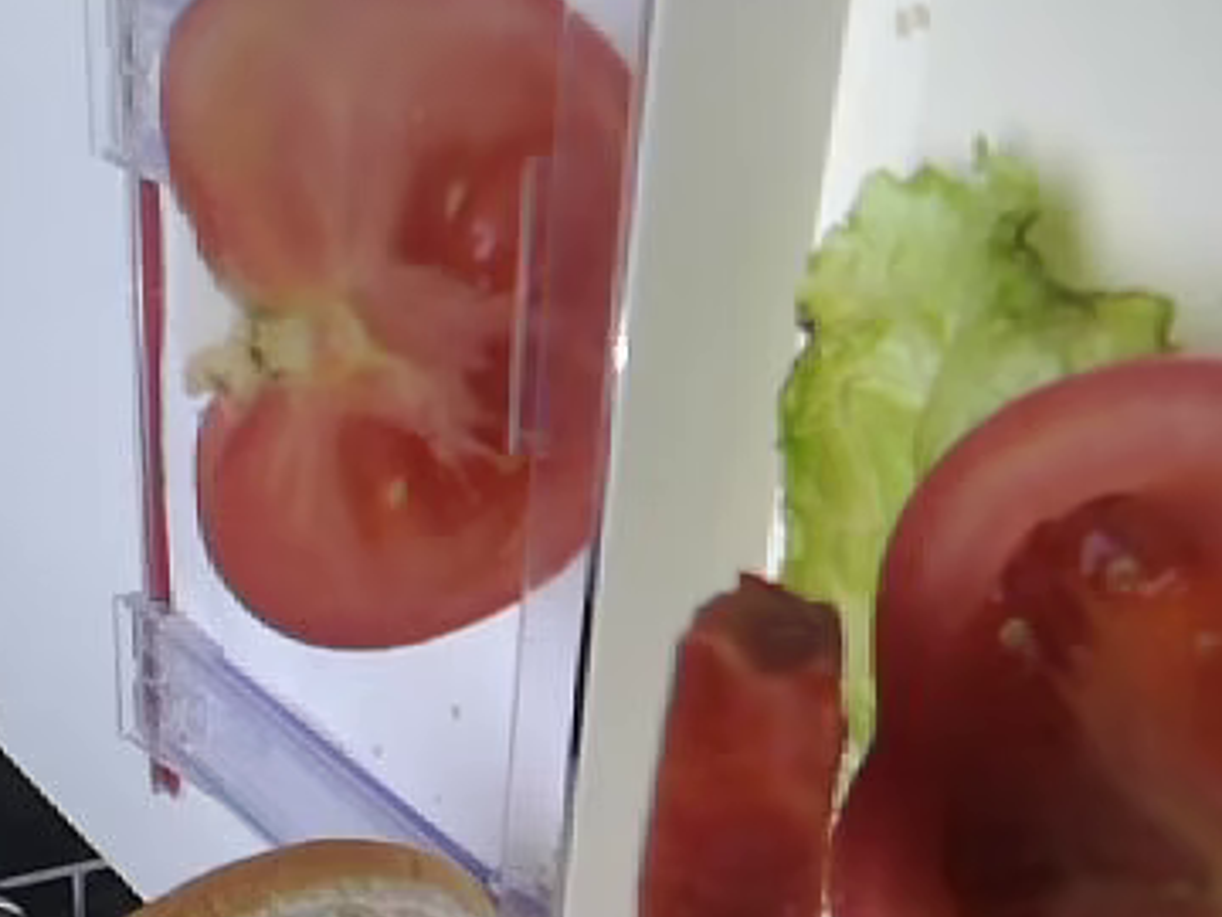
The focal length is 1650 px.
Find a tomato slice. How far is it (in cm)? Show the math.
Position in the image: (368, 90)
Edges: (225, 290), (609, 290)
Apparent span = 609 - 225 = 384 px
True span: about 4.8 cm
Depth = focal length * true span / apparent span = 1650 * 4.8 / 384 = 20.6 cm
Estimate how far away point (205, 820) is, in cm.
39.6
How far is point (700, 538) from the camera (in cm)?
22.4
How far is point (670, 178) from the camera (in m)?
0.199
